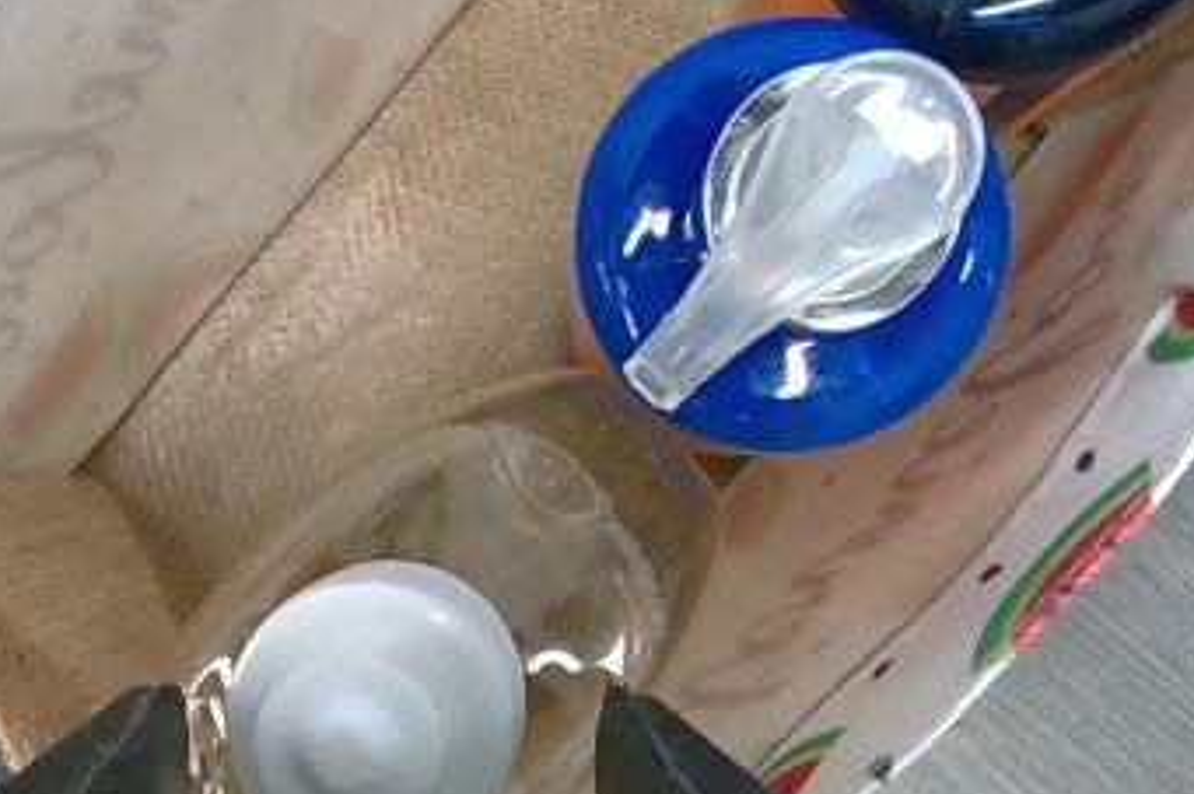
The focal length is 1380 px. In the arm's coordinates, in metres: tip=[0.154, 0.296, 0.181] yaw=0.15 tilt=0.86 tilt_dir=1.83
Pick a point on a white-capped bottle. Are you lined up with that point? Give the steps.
White-capped bottle: pixel (348, 718)
Going straight down, the gripper lands at: (388, 722)
Offset right in the image: about -0.001 m
Offset up in the image: about 0.003 m
Image right, in the arm's axes = (cos(yaw), sin(yaw)) = (cos(0.15), sin(0.15)) = (0.989, 0.149)
Image up, in the arm's axes = (-sin(yaw), cos(yaw)) = (-0.149, 0.989)
Move = offset right * image right + offset up * image up = -0.001 * (0.989, 0.149) + 0.003 * (-0.149, 0.989) = (-0.001, 0.003) m
Target = tip + move = (0.154, 0.296) + (-0.001, 0.003) = (0.153, 0.299) m
Distance to move = sqrt((-0.001)^2 + 0.003^2) = 0.003 m
Lined up (within 0.02 m)? 0.003 < 0.02, so yes
